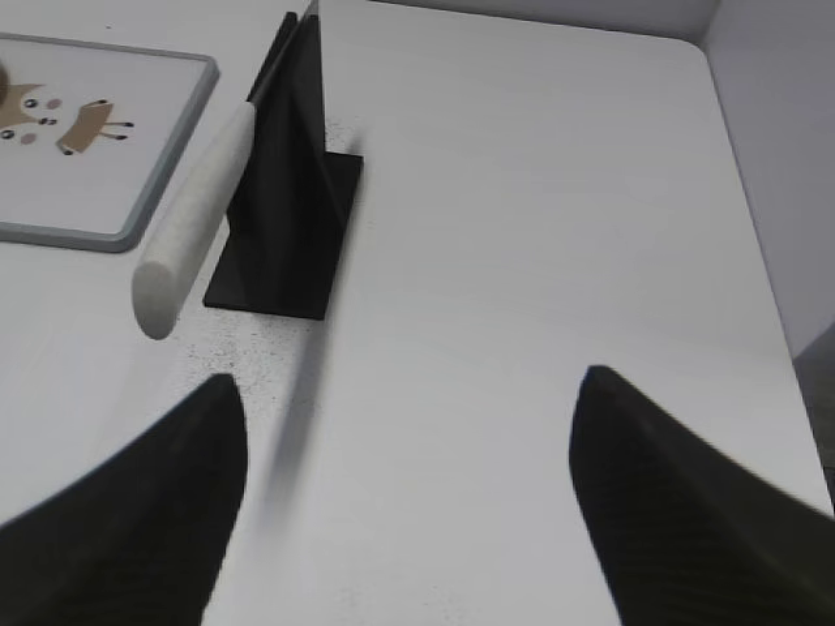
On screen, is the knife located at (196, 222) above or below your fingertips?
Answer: In the camera image, the knife located at (196, 222) is above the fingertips.
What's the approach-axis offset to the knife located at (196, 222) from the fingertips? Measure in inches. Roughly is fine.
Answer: Along the tool axis, the knife located at (196, 222) sits beyond the tool tip by 6in.
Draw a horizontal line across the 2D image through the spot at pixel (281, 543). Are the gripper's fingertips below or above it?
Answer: In the 2D image, the gripper's fingertips are above the spot at pixel (281, 543).
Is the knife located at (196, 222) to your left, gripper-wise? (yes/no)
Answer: Yes.
